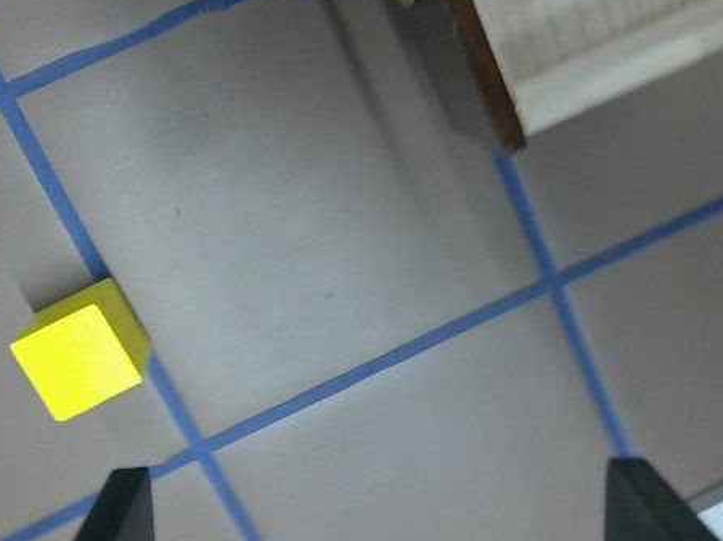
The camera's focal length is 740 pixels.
(1) What depth would a depth sensor at the camera report for the block?
Solution: 38 centimeters
(2) the block how wide
Solution: 7 centimeters
